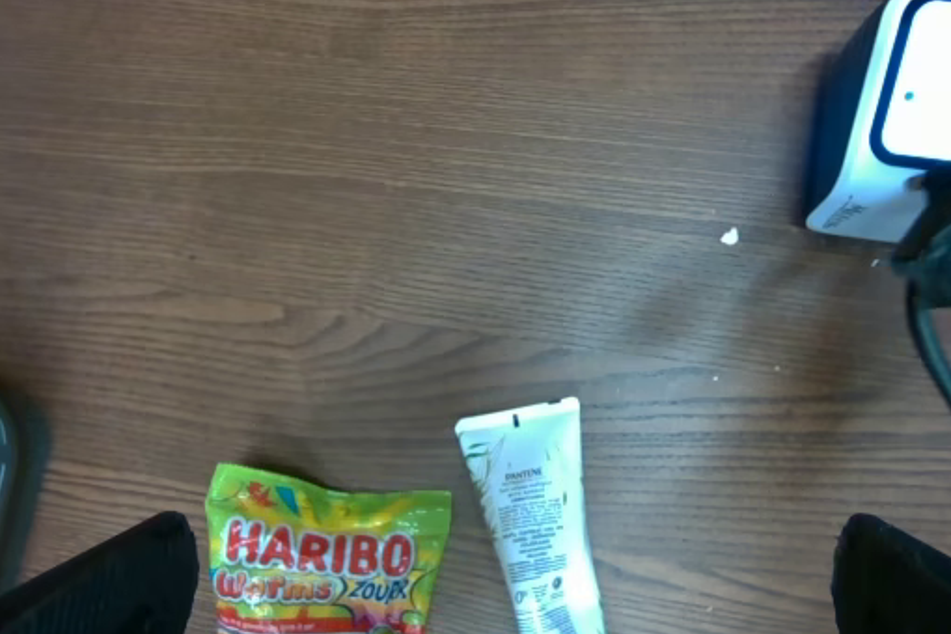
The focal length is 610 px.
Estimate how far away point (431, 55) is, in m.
0.405
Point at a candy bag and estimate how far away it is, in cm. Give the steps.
Position in the image: (323, 554)
Endpoints: (211, 564), (431, 593)
Size in pixels = sqrt((431 - 211)**2 + (593 - 564)**2) = 222 px
Actual size ~ 12.7 cm
Distance = focal length * actual size / size in pixels = 610 * 12.7 / 222 = 34.9 cm
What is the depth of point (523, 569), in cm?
33.2
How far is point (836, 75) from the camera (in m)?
0.368
